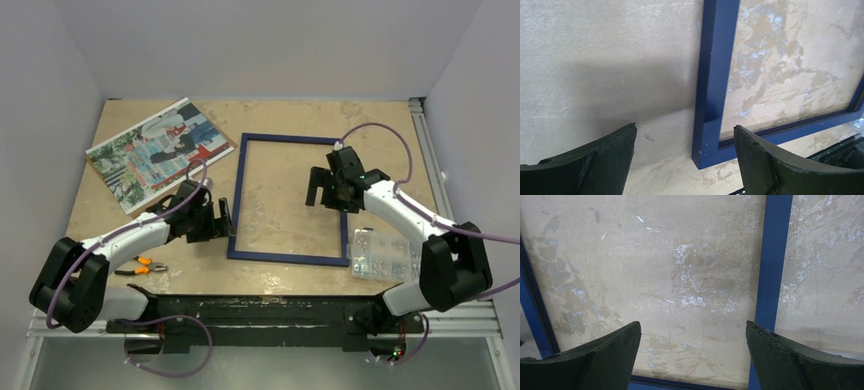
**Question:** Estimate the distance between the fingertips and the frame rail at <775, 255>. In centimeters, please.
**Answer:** 10.5

